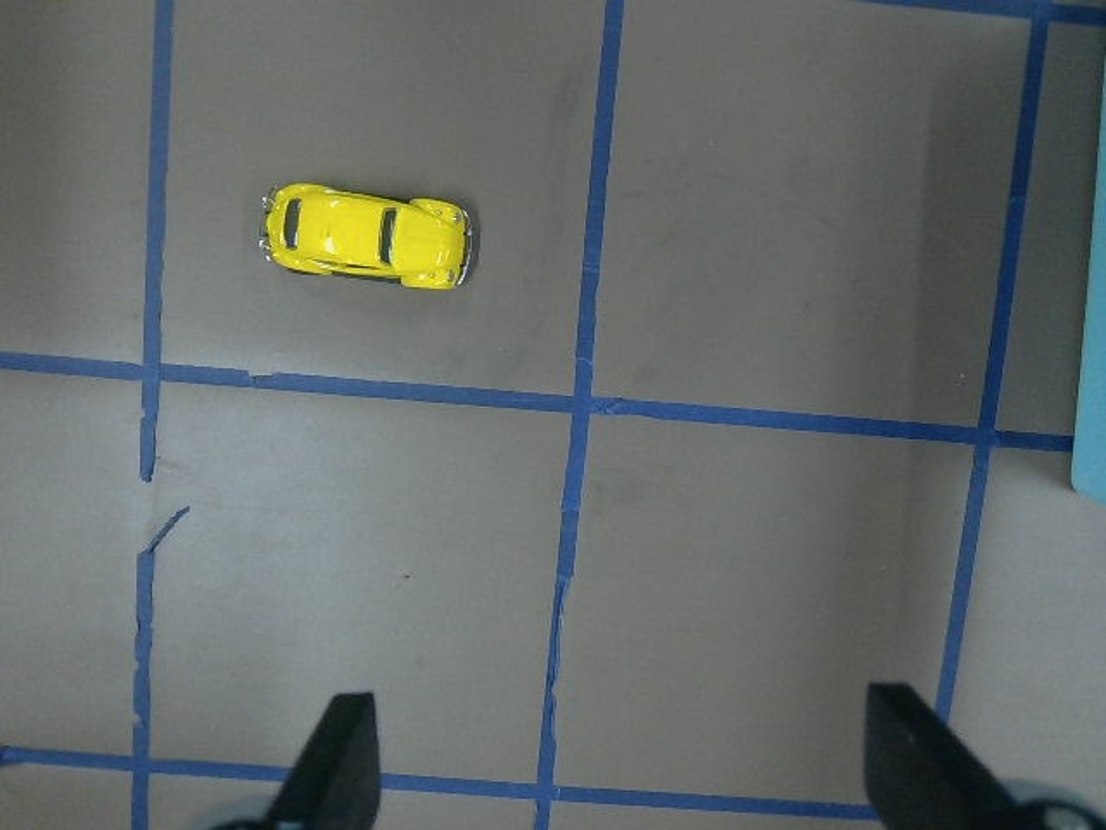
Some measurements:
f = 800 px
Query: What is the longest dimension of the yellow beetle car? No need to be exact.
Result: ~0.11 m
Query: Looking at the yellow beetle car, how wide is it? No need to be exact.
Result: ~0.04 m
